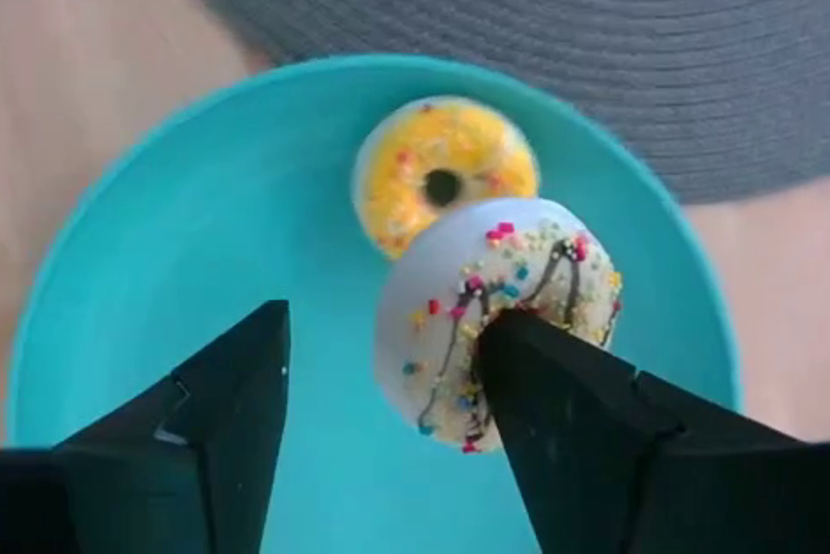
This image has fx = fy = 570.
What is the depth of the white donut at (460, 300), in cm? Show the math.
Real span ≈ 4.4 cm
Opposite edges: (393, 403), (584, 225)
Apparent span = sqrt((584 - 393)^2 + (403 - 225)^2) = 261 px
Depth = focal length * real span / apparent span = 570 * 4.4 / 261 = 9.6 cm
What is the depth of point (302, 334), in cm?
16.8
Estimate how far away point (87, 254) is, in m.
0.154
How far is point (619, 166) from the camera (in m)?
0.149
